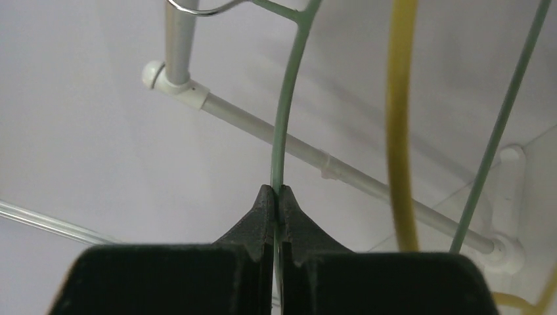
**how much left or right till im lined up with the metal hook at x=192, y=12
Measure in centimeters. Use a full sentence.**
The off-center distance of the metal hook at x=192, y=12 from the gripper centerline is 5.2 cm left.

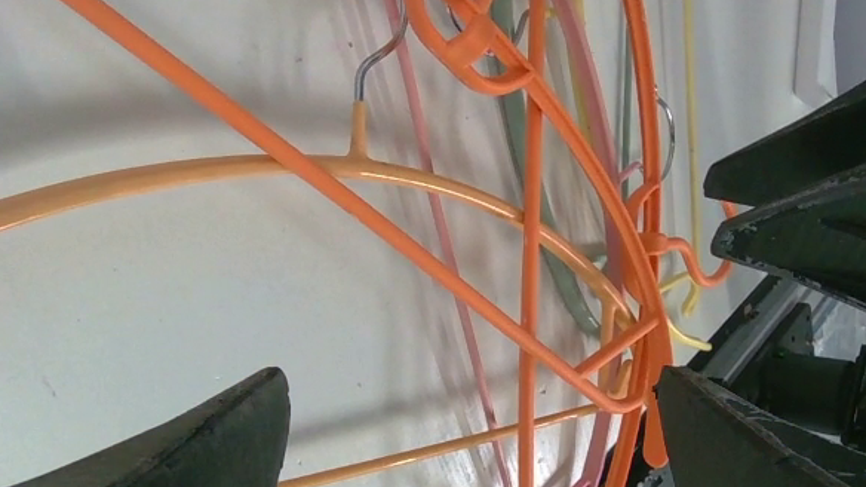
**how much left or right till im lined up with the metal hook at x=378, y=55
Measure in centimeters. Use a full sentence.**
The off-center distance of the metal hook at x=378, y=55 from the gripper centerline is 3.4 cm left.

